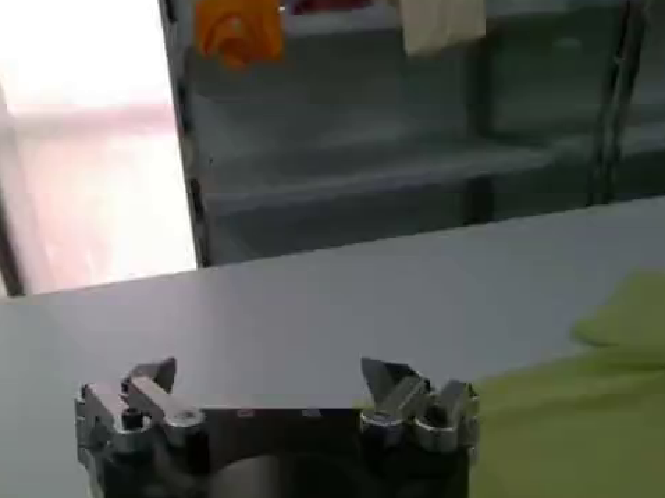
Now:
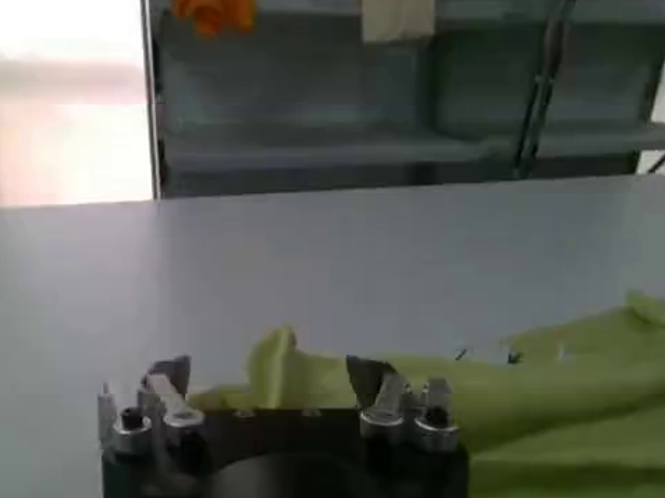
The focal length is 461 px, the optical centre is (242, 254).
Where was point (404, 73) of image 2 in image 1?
[450, 78]
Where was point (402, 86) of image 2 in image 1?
[449, 93]
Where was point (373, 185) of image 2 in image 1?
[427, 202]
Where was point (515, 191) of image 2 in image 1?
[627, 217]
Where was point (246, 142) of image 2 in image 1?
[287, 174]
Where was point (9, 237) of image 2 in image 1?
[30, 340]
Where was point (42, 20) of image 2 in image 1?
[69, 70]
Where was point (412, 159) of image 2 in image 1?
[472, 173]
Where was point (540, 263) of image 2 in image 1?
out of view
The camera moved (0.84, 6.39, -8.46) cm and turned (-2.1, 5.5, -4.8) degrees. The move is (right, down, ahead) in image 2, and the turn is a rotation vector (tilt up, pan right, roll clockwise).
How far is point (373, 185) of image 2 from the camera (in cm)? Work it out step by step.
In image 1: (427, 202)
Lens distortion: small
Corrected for the turn = (427, 202) rotated by (2.1, -5.5, 4.8) degrees = (382, 200)
Shift in y = 200 - 185 = 15 px
Pixels from centre = 200 - 254 = -54 px
Depth = (focal length * move down - pixels from centre * move ahead) / shift = (461 * 6.39 - (-54) * (-8.46)) / 15 = (2945.79 - 456.84) / 15 = 2488.95 / 15 = 165.9 cm
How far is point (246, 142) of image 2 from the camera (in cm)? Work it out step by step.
In image 1: (287, 174)
Lens distortion: small
Corrected for the turn = (287, 174) rotated by (2.1, -5.5, 4.8) degrees = (250, 159)
Shift in y = 159 - 142 = 17 px
Pixels from centre = 159 - 254 = -95 px
Depth = (focal length * move down - pixels from centre * move ahead) / shift = (461 * 6.39 - (-95) * (-8.46)) / 17 = (2945.79 - 803.7) / 17 = 2142.09 / 17 = 126.0 cm
